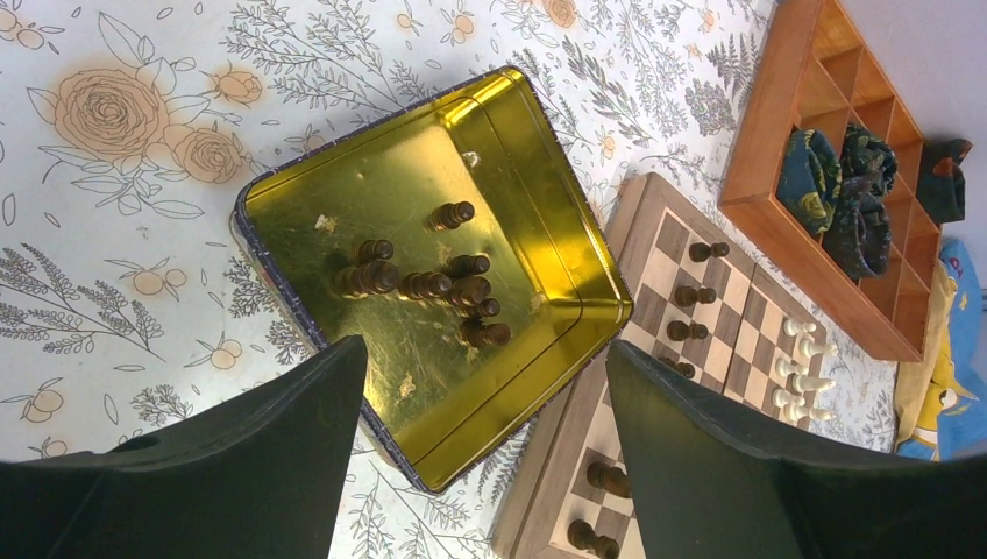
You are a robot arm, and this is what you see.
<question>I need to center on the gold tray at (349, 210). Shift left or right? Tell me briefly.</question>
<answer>The gold tray at (349, 210) is positioned to the gripper's left.</answer>
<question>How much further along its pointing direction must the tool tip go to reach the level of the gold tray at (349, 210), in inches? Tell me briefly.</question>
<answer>The axial distance from the jaws to the gold tray at (349, 210) is 4.9 in.</answer>
